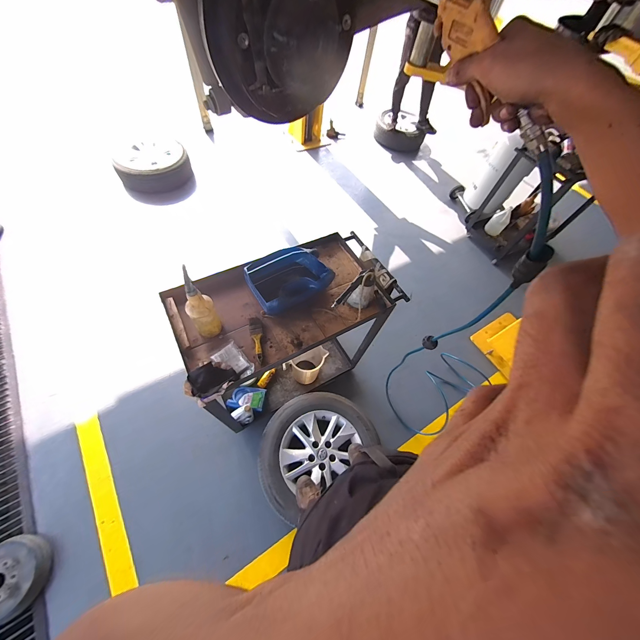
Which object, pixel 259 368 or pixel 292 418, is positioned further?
pixel 292 418

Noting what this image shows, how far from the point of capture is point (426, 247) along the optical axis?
2.444 metres

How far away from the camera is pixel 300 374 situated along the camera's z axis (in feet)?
5.279

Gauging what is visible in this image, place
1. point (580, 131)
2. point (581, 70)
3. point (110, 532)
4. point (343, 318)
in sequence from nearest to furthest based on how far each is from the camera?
point (581, 70)
point (580, 131)
point (343, 318)
point (110, 532)

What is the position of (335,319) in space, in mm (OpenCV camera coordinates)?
(63, -1, 1082)

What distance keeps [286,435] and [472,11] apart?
1.494 m

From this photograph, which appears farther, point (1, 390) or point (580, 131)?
point (1, 390)

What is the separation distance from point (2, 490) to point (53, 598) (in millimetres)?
570

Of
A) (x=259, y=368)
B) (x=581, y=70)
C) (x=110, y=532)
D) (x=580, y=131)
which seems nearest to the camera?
(x=581, y=70)

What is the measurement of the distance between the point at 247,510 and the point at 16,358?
67.23 inches

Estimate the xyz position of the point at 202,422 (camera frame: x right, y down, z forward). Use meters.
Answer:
(-0.663, 0.580, 1.546)

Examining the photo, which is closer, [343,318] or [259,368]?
[259,368]

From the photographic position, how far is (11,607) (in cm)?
104.5

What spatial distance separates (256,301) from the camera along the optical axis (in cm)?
107.7

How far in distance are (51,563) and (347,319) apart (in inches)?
63.47

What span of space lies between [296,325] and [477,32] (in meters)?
0.872

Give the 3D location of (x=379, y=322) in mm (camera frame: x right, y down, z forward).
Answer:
(277, 11, 1268)

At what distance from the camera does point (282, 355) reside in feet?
3.195

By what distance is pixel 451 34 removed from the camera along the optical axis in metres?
0.309

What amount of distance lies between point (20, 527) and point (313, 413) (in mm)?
1426

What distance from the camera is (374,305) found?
1.117 metres

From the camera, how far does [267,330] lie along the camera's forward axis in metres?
1.032

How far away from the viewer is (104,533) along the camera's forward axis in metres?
1.240
